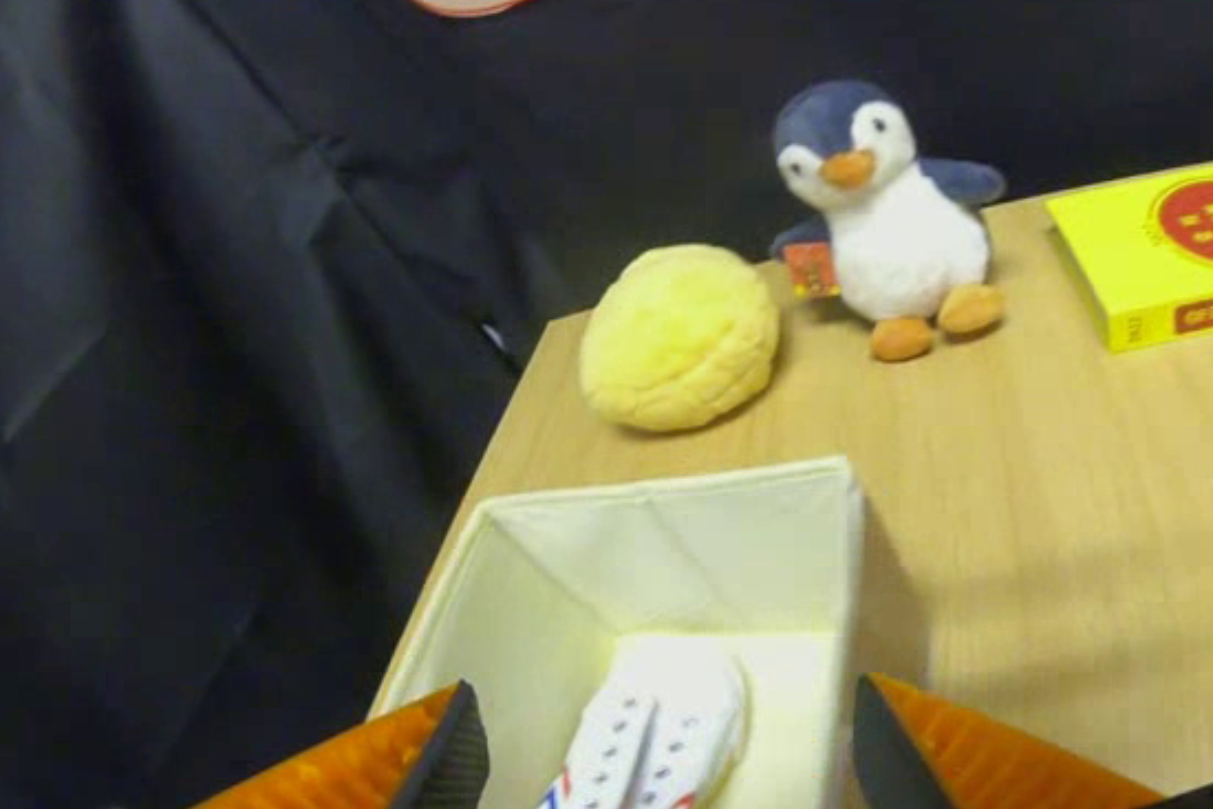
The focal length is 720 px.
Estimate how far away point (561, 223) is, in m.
0.927
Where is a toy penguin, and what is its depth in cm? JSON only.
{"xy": [894, 199], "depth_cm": 47.6}
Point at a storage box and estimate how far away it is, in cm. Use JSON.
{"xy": [717, 556], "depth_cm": 33.5}
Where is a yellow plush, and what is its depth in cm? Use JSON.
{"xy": [680, 342], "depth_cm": 51.3}
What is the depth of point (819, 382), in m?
0.552
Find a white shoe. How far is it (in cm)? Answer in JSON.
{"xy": [660, 728], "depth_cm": 33.0}
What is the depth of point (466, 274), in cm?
98.8
